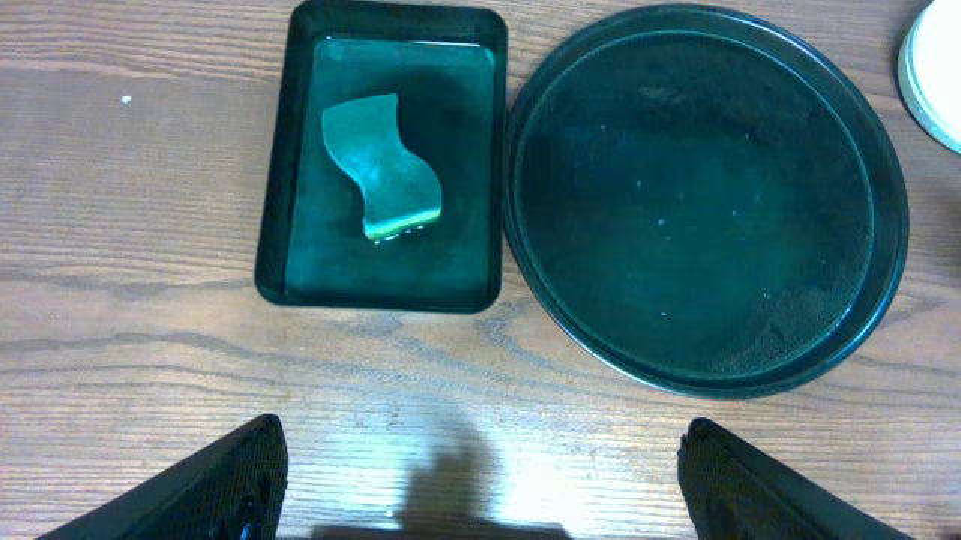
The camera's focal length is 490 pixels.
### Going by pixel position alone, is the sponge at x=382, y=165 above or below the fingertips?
Above.

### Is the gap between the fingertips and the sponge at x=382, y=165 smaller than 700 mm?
Yep.

